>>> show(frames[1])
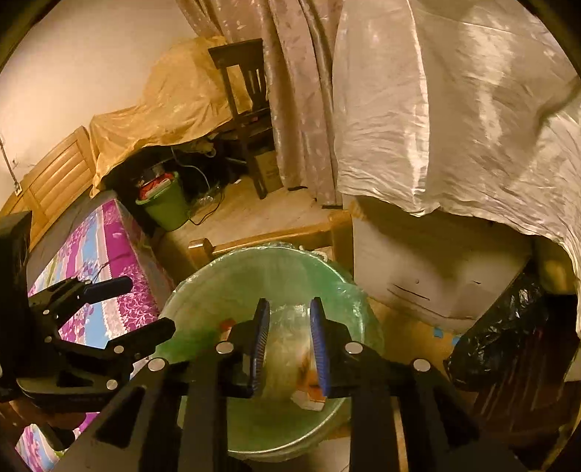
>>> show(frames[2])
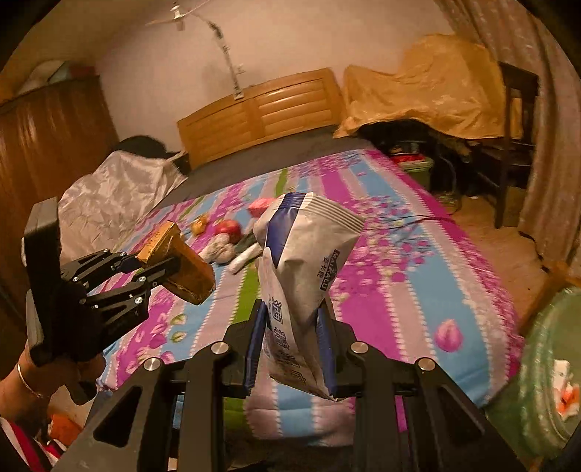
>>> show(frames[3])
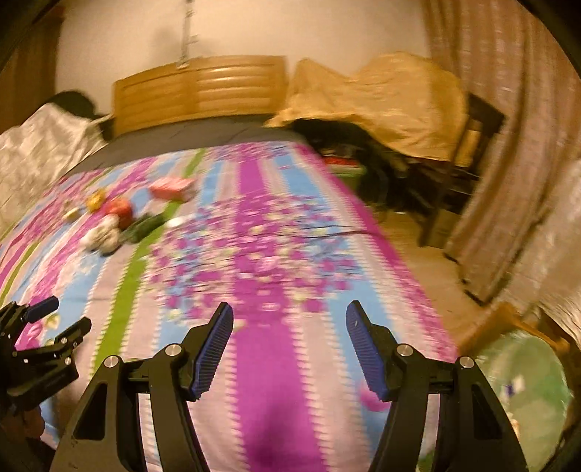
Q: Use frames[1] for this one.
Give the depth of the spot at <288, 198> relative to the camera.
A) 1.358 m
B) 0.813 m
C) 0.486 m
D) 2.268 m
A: A
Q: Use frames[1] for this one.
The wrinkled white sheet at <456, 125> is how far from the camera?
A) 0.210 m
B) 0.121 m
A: A
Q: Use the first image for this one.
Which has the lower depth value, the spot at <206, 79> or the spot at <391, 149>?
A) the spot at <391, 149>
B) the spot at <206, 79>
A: A
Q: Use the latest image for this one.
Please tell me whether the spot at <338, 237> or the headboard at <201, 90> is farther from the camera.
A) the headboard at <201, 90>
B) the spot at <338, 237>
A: A
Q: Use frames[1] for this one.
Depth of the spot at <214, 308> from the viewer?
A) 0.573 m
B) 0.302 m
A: B
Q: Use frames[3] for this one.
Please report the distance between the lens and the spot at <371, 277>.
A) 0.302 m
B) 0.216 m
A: A
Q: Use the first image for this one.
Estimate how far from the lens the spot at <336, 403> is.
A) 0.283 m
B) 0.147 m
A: B
